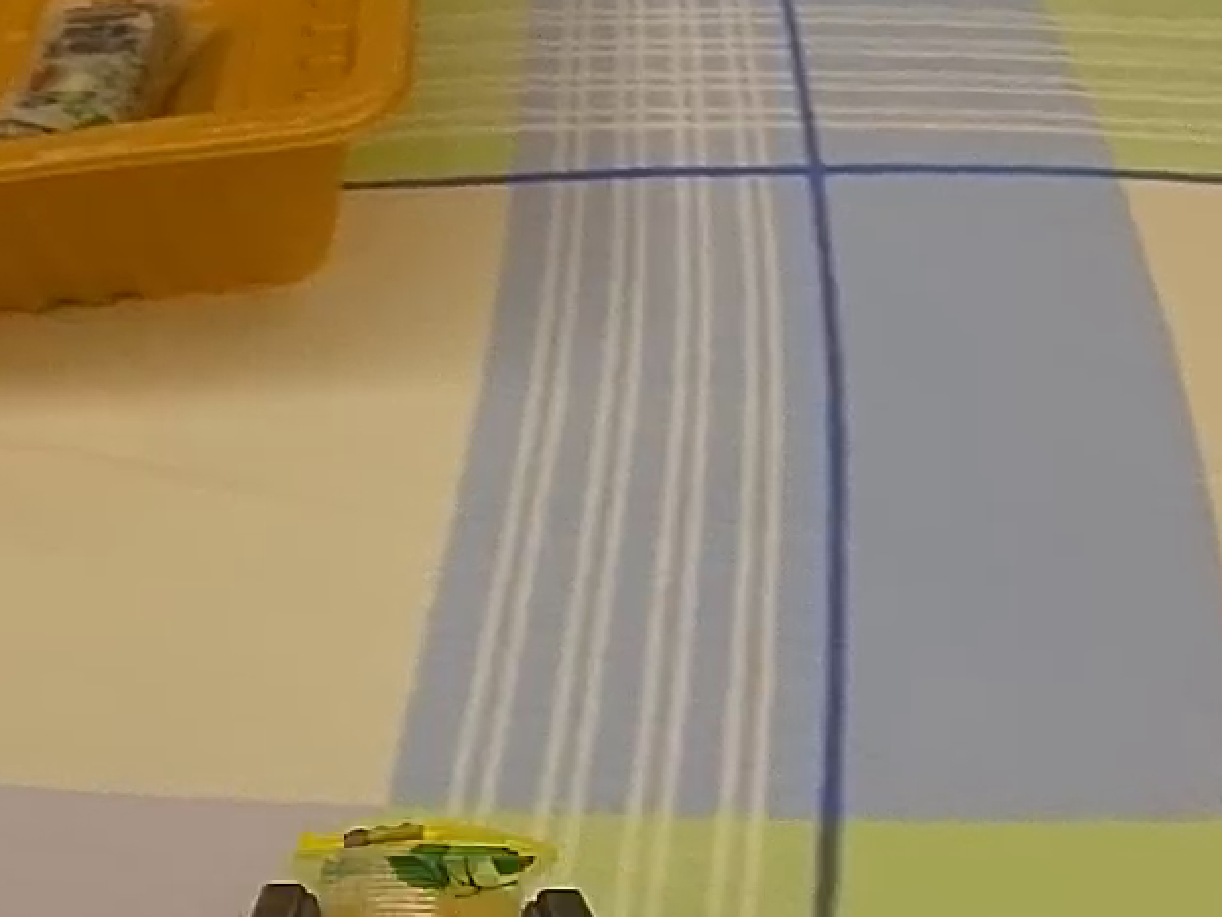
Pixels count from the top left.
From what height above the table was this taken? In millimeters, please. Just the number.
209
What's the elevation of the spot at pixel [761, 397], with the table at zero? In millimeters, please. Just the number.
0
